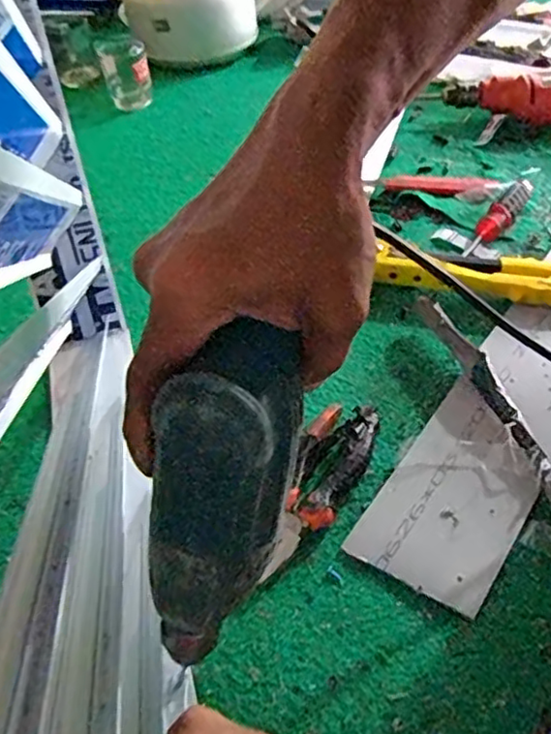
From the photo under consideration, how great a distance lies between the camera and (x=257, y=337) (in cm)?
25.7

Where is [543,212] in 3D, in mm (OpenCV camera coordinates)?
(308, -178, 719)

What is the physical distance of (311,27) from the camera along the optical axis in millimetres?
1118

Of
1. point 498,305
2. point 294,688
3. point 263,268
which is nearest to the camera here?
point 263,268

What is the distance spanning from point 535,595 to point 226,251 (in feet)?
1.07

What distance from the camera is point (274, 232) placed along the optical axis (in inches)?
9.52

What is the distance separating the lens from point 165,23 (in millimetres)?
1027

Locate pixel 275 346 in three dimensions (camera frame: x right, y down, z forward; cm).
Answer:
(0.0, -0.9, 25.9)

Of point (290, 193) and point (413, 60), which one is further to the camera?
point (413, 60)

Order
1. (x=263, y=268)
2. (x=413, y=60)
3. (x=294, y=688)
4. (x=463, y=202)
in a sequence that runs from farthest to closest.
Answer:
(x=463, y=202)
(x=294, y=688)
(x=413, y=60)
(x=263, y=268)

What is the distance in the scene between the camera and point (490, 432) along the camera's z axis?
50.4 centimetres

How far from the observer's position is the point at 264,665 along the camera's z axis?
411 millimetres

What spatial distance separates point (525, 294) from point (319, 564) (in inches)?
12.82

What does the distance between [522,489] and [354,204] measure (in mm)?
311

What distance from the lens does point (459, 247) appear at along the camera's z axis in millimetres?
684

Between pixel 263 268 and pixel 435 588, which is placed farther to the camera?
pixel 435 588

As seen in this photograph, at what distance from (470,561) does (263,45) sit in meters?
0.99

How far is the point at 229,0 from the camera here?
41.65 inches

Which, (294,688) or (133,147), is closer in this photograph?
(294,688)

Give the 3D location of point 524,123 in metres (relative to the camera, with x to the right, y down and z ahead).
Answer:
(0.331, -0.324, 0.834)

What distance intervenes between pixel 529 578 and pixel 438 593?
0.207 feet

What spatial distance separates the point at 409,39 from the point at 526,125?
66.2 cm

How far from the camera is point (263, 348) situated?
0.26 metres
